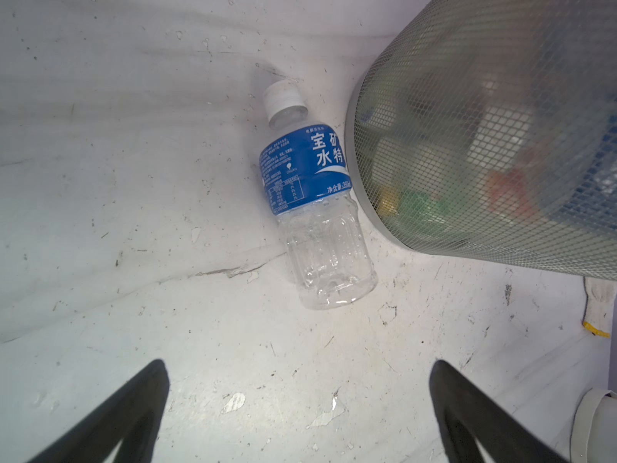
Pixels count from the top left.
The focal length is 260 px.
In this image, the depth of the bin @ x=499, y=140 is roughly 141 millimeters.
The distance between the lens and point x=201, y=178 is 199 millimeters.
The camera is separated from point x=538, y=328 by 403 millimeters.
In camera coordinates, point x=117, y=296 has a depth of 176 millimeters.
